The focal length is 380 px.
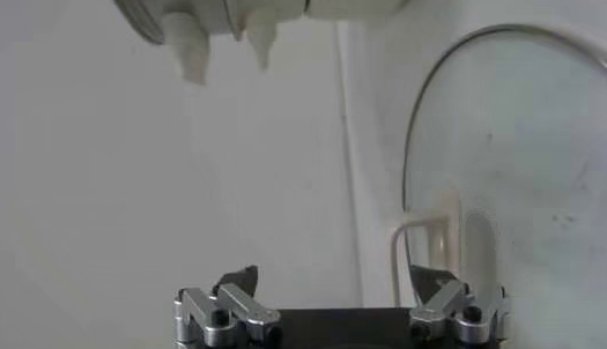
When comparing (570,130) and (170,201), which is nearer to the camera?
(570,130)

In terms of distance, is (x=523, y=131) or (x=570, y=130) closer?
(x=570, y=130)

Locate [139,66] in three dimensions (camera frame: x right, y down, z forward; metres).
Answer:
(-0.254, -0.167, 0.596)

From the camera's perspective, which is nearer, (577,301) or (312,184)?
(577,301)

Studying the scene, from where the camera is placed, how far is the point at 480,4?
21.9 cm

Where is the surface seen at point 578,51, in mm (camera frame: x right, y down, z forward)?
(116, -52, 156)

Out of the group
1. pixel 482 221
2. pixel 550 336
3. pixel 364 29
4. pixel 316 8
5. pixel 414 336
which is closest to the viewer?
pixel 414 336

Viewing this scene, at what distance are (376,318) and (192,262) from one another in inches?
20.72

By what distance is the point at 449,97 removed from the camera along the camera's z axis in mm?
268

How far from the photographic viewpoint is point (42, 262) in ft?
2.010

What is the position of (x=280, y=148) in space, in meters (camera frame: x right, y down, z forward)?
(-0.038, -0.042, 0.631)

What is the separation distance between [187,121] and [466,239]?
0.476 m

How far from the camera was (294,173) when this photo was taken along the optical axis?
0.637 meters

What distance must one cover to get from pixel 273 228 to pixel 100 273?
0.292 m

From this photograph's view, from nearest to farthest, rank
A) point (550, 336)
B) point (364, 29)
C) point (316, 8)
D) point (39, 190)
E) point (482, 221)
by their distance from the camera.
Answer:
point (550, 336), point (482, 221), point (316, 8), point (364, 29), point (39, 190)

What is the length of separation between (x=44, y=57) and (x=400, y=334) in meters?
0.653

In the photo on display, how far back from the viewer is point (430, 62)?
0.960ft

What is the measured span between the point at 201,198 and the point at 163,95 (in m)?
0.173

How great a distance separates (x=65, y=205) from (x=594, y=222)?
0.675m

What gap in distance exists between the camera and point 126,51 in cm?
59.2

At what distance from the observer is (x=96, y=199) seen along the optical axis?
0.611 metres

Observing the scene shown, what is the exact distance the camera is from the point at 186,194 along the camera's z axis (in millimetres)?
625

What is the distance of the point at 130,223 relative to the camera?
0.621 meters
